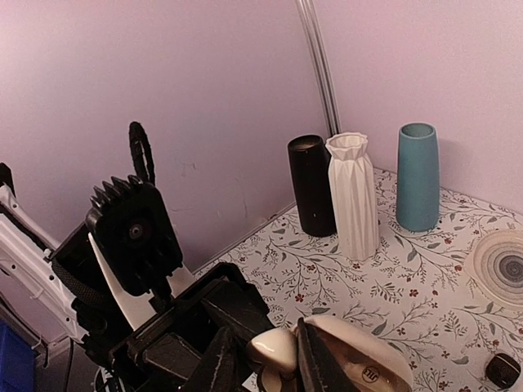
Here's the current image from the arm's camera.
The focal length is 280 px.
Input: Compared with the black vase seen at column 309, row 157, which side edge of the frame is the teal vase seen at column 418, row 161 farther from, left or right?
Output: left
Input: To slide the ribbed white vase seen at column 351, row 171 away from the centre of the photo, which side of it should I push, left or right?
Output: left
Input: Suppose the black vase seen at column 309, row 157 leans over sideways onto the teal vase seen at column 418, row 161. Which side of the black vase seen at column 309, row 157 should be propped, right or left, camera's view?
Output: right
